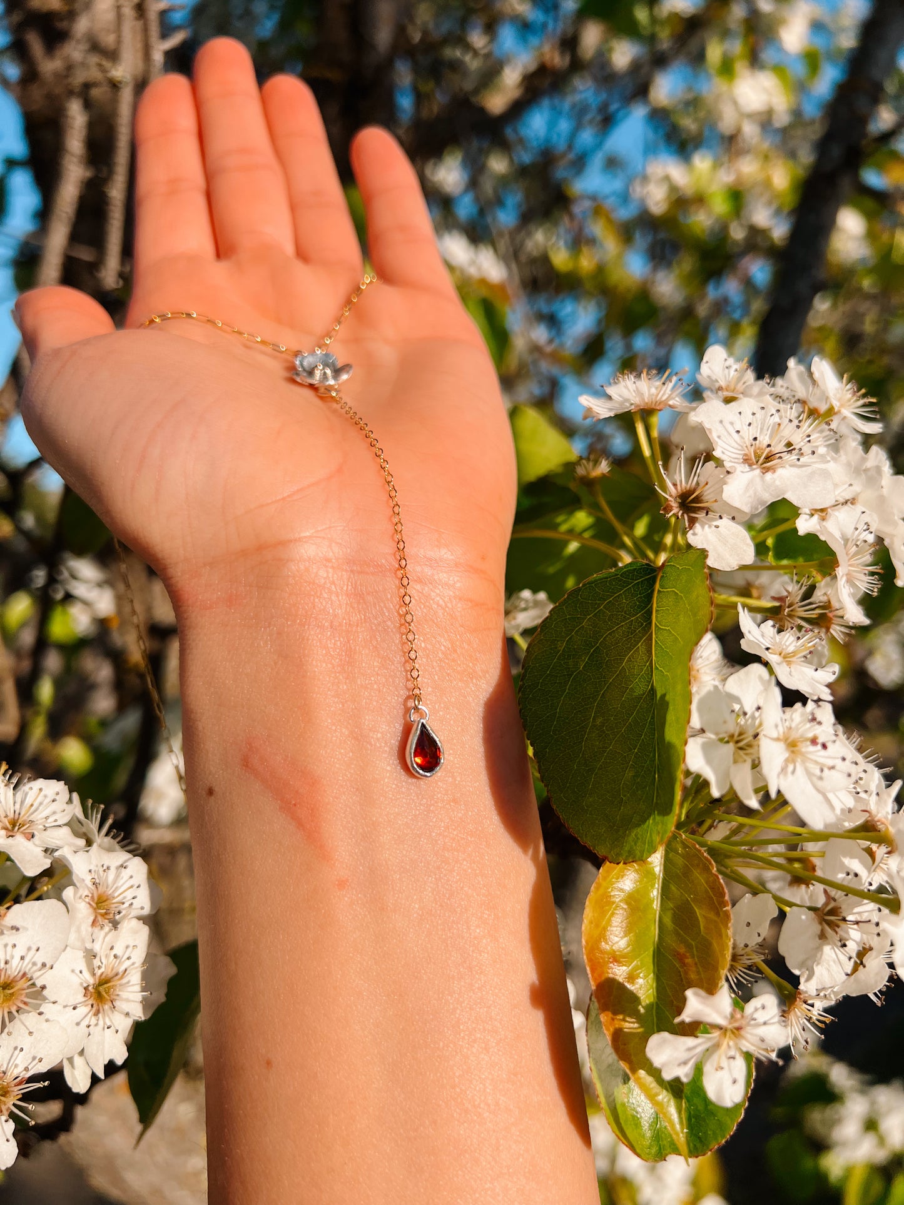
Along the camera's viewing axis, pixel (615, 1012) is 8.1 inches out.
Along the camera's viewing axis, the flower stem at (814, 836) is 8.4 inches out.
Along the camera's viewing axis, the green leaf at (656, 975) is 8.3 inches out.
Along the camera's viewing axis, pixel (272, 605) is 10.1 inches out.
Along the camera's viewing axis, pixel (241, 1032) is 9.0 inches out.
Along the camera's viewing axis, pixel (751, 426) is 9.2 inches out.
